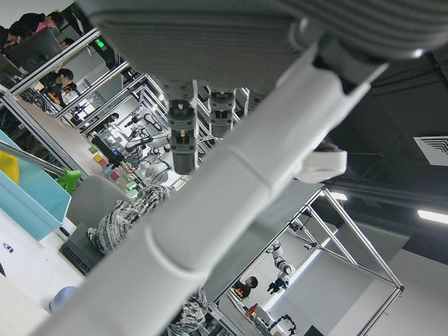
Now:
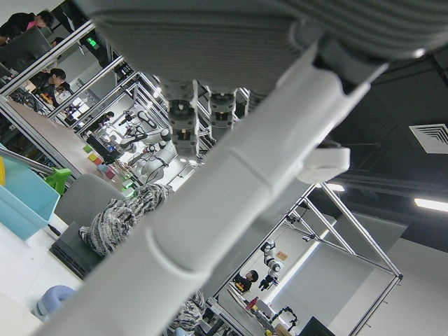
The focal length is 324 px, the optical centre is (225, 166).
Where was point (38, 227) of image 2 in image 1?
[52, 227]
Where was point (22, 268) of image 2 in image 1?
[35, 268]
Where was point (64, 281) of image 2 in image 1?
[74, 282]
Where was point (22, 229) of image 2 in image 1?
[37, 230]
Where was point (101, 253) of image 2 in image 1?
hidden
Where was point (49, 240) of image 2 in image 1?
[59, 241]
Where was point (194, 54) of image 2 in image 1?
on the gripper
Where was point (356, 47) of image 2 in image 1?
on the gripper
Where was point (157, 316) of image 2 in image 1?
on the gripper
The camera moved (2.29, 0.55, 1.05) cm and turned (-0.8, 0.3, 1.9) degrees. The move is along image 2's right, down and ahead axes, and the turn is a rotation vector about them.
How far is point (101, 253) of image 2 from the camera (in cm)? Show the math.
In image 1: hidden, so can't triangulate
Estimated depth ≈ 94.3 cm
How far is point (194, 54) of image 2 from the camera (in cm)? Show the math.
In image 1: it moves with the camera, so can't triangulate
Estimated depth ≈ 9.1 cm
